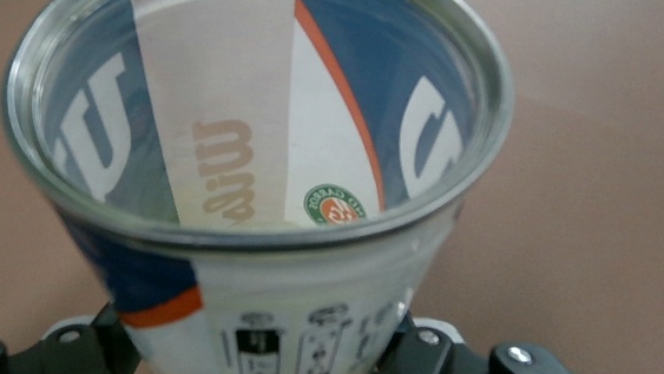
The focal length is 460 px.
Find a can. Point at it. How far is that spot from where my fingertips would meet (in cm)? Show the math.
Where the fingertips would meet: at (261, 304), depth: about 16.4 cm
Can: at (263, 315), depth: about 8.0 cm
Forward = object depth - fingertip depth = 8.0 - 16.4 = -8.4 cm
Right of the fingertips: about 0.6 cm
Down from the fingertips: about -3.0 cm
Straight-line distance = sqrt(forward^2 + right^2 + down^2) = sqrt((-8.4)^2 + 0.6^2 + (-3.0)^2) = 8.9 cm
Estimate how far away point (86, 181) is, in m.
0.12
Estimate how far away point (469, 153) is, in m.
0.09
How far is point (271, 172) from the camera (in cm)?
17.7
